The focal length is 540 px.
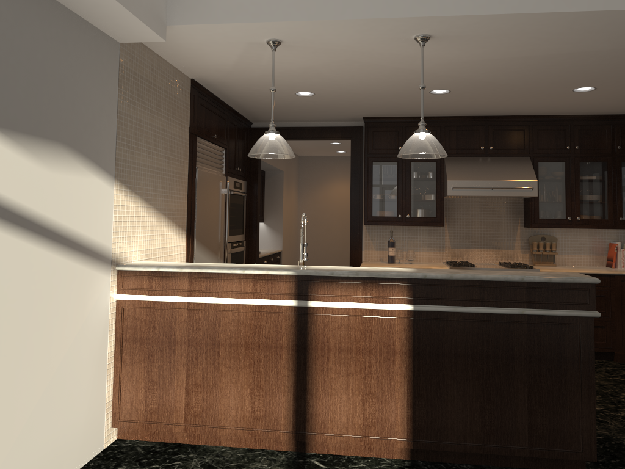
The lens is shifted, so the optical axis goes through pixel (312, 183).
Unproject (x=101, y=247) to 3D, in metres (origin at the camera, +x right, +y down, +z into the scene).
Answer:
(-1.25, 0.38, 3.19)

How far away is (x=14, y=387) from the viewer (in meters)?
2.45

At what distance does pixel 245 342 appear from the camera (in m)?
3.26

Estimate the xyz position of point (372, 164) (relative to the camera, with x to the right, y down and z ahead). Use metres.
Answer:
(0.69, -0.22, 6.23)

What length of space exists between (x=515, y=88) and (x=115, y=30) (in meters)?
3.41

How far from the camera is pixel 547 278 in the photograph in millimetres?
3030

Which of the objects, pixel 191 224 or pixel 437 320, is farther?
pixel 191 224

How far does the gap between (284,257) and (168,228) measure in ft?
15.6

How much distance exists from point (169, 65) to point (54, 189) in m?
1.75

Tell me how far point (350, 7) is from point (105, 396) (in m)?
2.76

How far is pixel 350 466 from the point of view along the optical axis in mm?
3053

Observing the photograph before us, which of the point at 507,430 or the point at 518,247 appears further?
the point at 518,247

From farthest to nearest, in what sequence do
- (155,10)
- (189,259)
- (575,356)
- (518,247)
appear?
1. (518,247)
2. (189,259)
3. (155,10)
4. (575,356)

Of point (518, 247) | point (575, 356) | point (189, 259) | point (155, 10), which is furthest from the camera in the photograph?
point (518, 247)

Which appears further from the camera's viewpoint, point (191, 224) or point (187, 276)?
point (191, 224)

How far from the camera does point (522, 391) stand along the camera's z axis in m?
3.03

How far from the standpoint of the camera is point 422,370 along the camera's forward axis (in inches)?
122

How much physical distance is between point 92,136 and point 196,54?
1167mm

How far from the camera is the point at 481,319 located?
308cm

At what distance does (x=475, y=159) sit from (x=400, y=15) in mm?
3226

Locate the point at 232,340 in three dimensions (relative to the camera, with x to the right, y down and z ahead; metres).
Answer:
(-0.49, 0.95, 3.27)

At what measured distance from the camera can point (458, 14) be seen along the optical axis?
3.14 metres

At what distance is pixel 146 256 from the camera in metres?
3.80
